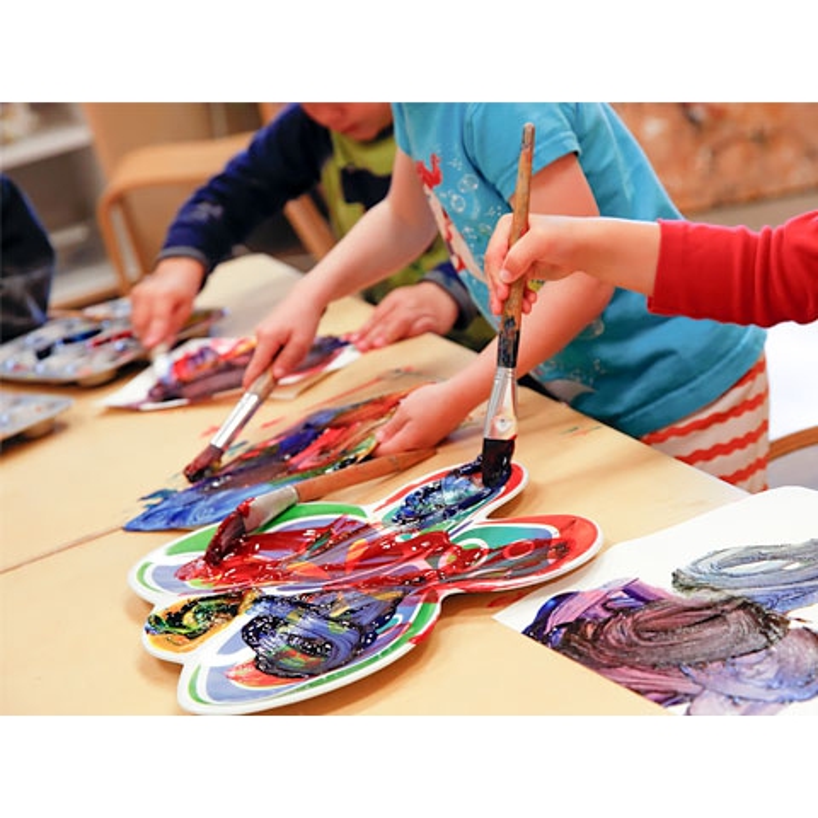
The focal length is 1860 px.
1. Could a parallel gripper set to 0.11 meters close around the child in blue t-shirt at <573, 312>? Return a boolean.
false
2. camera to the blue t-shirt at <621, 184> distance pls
Around 1.33 meters.
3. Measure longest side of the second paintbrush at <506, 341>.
Roughly 0.23 meters.
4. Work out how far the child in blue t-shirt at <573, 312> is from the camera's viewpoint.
Roughly 1.26 meters from the viewpoint.
